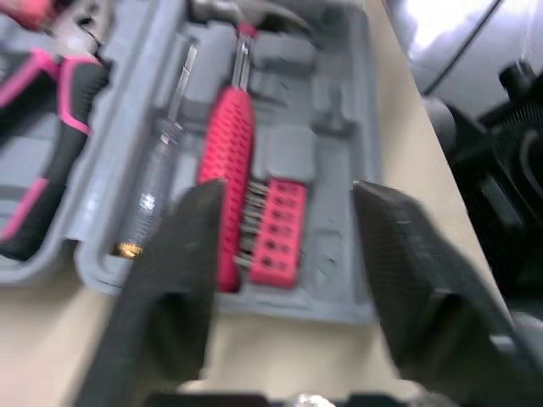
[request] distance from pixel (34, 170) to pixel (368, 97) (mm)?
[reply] About 165mm.
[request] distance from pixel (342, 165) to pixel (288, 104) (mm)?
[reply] About 46mm.
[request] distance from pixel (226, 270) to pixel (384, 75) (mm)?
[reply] About 170mm.
